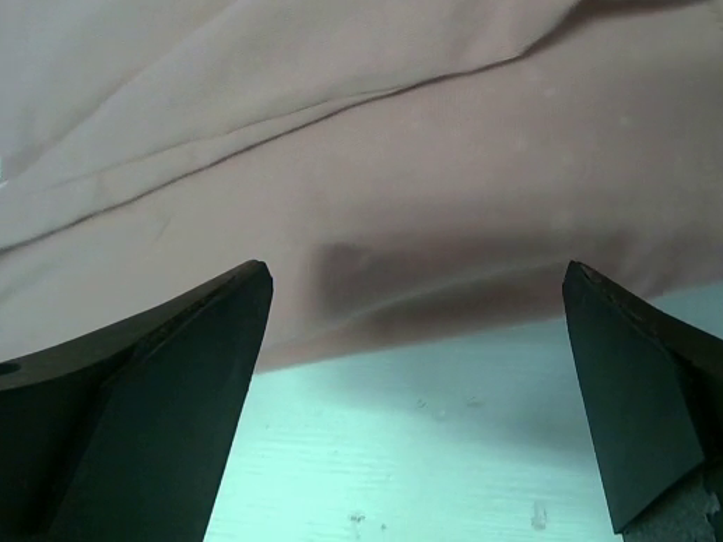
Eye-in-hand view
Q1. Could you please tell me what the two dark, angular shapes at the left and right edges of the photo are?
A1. They appear to be the two fingers of the gripper.

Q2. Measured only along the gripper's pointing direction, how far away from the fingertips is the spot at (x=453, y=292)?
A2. around 9 millimetres

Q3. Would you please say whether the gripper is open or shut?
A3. The gripper is open, with a wide gap between its two sides.

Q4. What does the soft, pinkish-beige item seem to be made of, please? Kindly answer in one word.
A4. Fabric

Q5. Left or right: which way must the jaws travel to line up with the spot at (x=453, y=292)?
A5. right

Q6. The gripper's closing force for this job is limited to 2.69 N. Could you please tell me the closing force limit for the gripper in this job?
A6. 2.69 N

